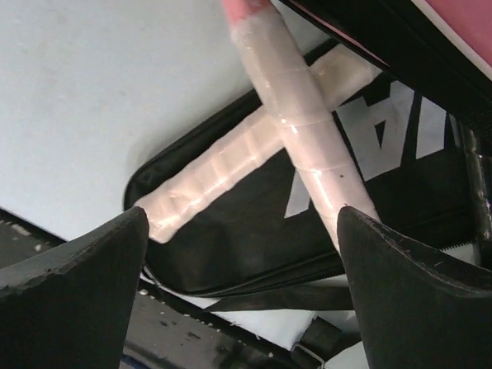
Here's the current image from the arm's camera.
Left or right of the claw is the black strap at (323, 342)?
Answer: right
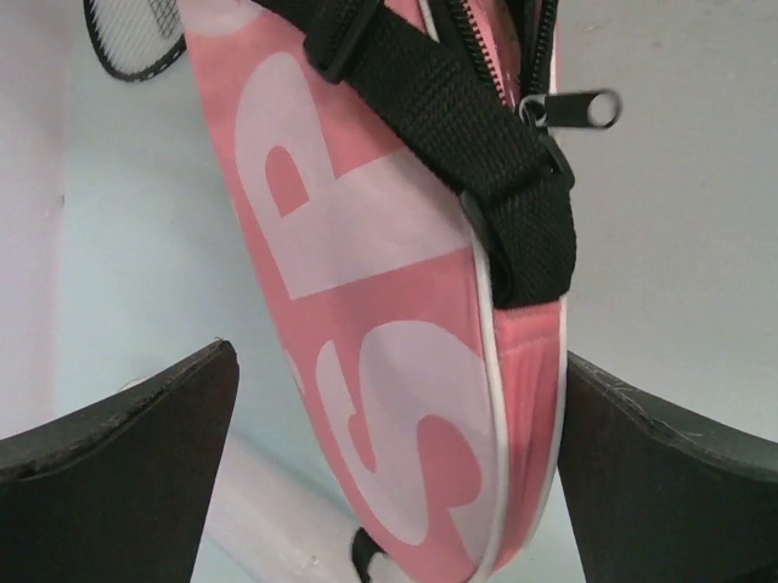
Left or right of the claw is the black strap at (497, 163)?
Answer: right
